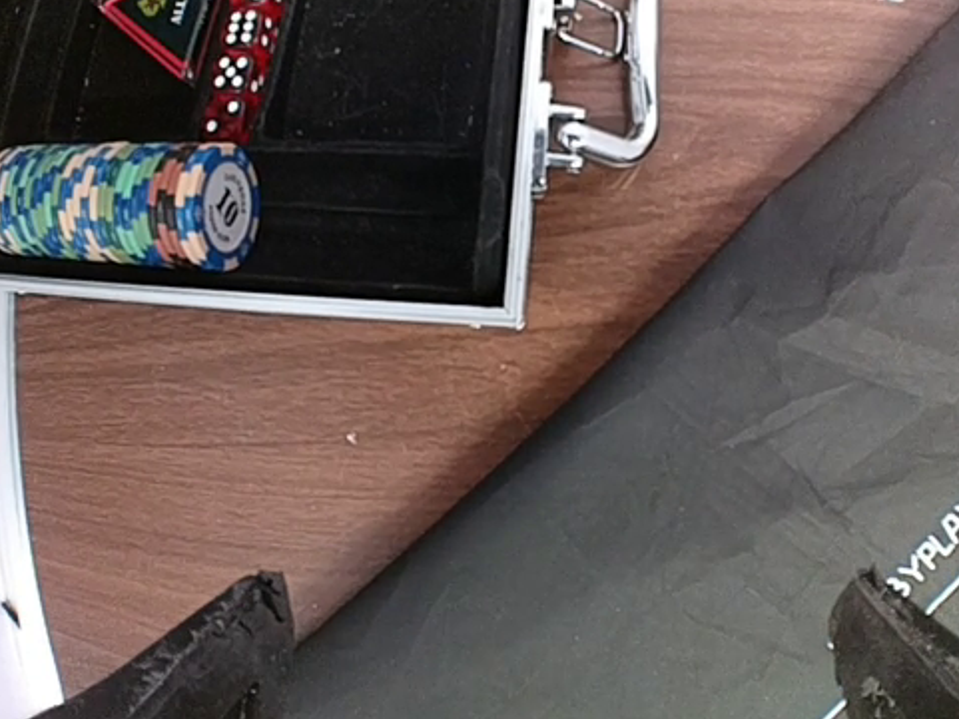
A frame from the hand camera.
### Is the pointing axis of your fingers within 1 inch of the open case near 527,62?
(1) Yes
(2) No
2

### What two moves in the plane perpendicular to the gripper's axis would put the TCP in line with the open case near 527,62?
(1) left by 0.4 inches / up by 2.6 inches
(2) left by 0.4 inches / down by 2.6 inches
1

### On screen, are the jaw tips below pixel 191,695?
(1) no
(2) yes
1

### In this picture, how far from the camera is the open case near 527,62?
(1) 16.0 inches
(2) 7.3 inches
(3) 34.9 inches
2

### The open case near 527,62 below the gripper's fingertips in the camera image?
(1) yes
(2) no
2

